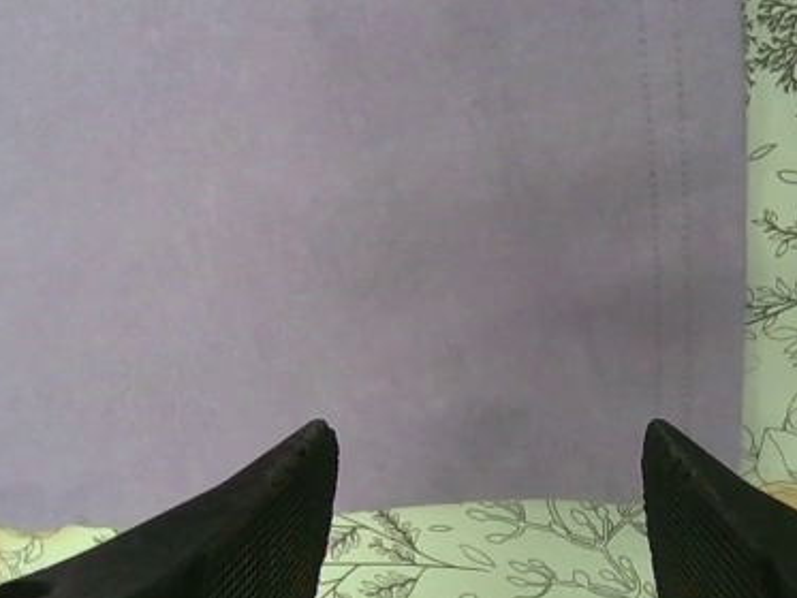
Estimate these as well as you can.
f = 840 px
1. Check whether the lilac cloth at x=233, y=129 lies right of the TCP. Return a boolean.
False
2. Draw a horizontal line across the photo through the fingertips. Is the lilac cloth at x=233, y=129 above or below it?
The lilac cloth at x=233, y=129 appears above the fingertips in the photo.
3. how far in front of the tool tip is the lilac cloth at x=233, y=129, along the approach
The forward offset of the lilac cloth at x=233, y=129 from the gripper's fingertips along the gripper's pointing direction is 7.4 centimetres.
